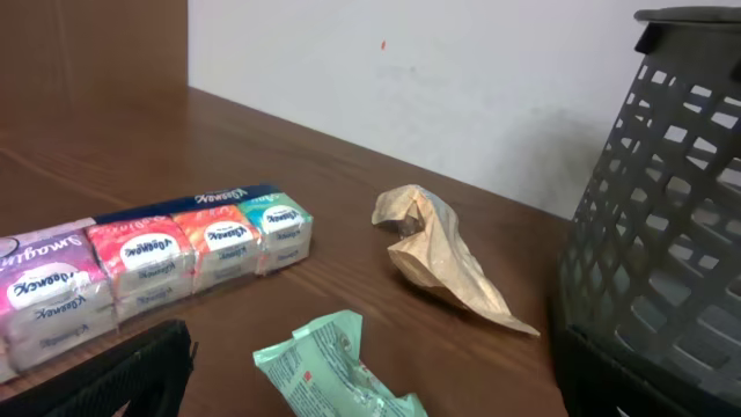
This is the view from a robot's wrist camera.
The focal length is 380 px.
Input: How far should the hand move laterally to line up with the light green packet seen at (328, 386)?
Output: Close to 2.6 centimeters to the left.
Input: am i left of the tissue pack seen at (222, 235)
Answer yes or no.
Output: no
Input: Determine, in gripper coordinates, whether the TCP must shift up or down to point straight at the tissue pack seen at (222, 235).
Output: In the tool frame, the vertical direction toward the tissue pack seen at (222, 235) is down.
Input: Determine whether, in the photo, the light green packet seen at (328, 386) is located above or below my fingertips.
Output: In the photo, the light green packet seen at (328, 386) is below the fingertips.
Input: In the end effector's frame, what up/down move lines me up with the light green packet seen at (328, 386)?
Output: It's 12.2 centimeters down.
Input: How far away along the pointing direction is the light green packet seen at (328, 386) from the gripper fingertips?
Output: Close to 8.4 centimeters.
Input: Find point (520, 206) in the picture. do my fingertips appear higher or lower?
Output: The fingertips are lower in the picture.
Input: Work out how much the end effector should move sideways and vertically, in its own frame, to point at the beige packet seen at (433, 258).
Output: Move 5.5 centimeters to the right and 11.9 centimeters down.
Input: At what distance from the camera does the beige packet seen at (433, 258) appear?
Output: About 34.3 centimeters from the camera.
